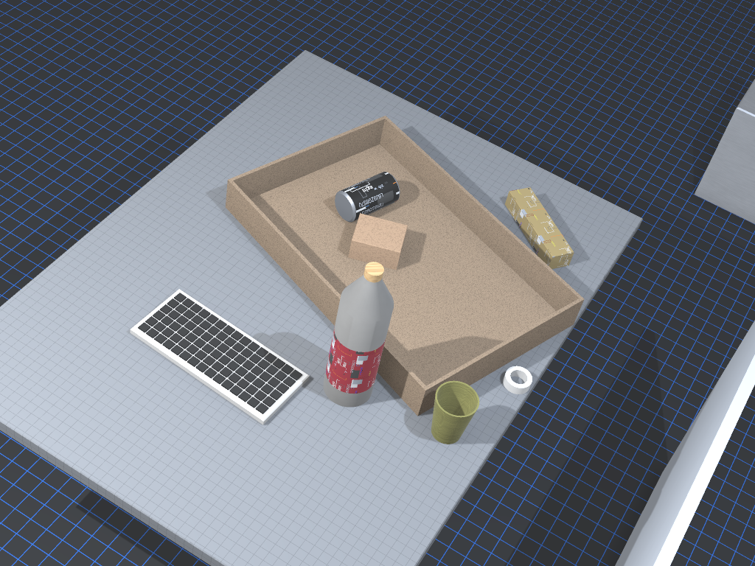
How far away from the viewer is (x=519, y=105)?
388.3cm

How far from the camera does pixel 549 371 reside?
3132 mm

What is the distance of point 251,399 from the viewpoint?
2.010 meters

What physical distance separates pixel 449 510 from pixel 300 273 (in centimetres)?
53.7

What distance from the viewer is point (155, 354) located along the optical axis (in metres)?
2.063

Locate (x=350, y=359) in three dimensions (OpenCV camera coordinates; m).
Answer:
(-0.045, 0.127, 1.956)

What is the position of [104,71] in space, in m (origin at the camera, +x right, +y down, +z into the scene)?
(-0.853, -0.660, 3.670)

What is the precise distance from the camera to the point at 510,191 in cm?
243.7

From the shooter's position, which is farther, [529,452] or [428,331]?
[529,452]

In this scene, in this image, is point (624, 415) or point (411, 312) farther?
point (624, 415)

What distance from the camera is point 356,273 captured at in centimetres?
226.4

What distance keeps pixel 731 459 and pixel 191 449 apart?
5.392 feet

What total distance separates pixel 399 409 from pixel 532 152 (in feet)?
6.043

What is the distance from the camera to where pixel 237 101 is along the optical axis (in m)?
3.675

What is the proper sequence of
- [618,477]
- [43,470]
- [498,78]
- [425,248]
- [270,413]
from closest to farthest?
1. [270,413]
2. [425,248]
3. [43,470]
4. [618,477]
5. [498,78]

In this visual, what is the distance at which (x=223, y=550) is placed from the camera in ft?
6.006

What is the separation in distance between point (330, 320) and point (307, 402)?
19.2 cm
